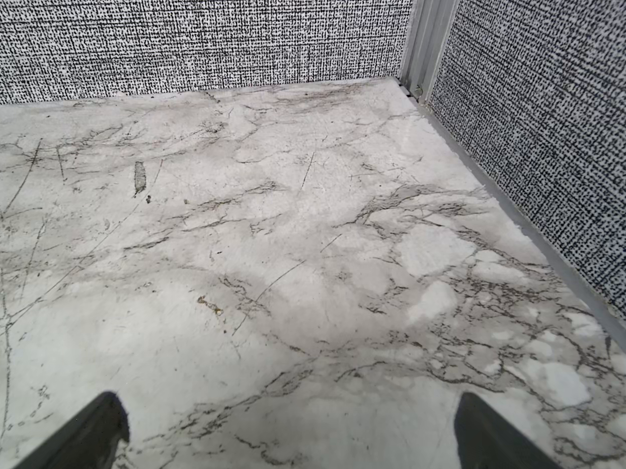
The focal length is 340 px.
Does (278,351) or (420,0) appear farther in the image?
(420,0)

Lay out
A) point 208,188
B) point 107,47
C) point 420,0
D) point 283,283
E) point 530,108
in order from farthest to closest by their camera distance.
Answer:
point 420,0, point 107,47, point 530,108, point 208,188, point 283,283

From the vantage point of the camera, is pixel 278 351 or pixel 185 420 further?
pixel 278 351

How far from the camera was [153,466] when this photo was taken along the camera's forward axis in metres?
0.152

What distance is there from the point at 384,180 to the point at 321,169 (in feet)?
0.183

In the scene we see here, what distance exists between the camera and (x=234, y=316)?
20.1cm

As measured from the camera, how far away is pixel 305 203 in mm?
270

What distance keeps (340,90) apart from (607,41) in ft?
0.765

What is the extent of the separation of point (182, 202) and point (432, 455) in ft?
0.726

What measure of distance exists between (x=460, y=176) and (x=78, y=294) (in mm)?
302

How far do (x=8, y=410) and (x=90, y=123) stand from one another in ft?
0.859

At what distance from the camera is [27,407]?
0.161 meters

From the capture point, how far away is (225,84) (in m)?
0.425

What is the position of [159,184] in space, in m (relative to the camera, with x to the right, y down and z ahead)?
(-0.129, -0.040, 0.274)

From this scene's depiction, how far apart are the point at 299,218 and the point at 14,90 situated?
391 mm

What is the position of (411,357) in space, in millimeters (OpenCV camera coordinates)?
(54, 64, 194)

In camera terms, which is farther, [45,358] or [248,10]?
[248,10]

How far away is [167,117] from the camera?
13.41 inches

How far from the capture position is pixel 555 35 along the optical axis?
0.290 metres

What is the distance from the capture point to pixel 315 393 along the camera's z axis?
177mm

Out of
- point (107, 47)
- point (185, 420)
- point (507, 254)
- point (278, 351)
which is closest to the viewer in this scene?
point (185, 420)

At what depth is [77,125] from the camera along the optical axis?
323mm

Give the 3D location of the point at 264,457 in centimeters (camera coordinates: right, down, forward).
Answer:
(-2.3, 9.6, 15.8)
